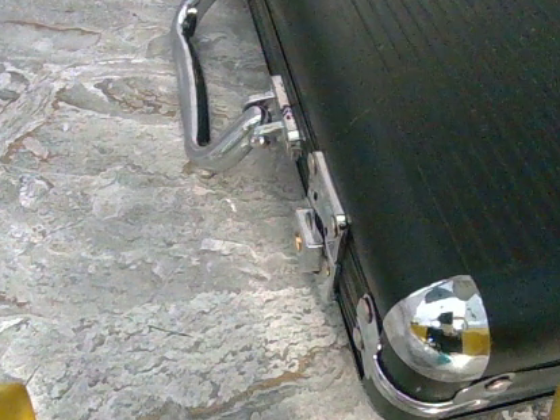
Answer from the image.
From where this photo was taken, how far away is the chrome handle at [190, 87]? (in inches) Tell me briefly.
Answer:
Somewhere near 8.5 inches.
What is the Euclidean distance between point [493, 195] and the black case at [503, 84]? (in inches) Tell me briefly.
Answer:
Around 1.5 inches, point to point.
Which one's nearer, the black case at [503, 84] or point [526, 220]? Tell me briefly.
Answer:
Point [526, 220] is the nearer one.
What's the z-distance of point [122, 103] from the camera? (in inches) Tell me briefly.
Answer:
Maybe 8.8 inches.
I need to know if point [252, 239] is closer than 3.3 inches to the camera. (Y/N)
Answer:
N
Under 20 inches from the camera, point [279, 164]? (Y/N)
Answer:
Y
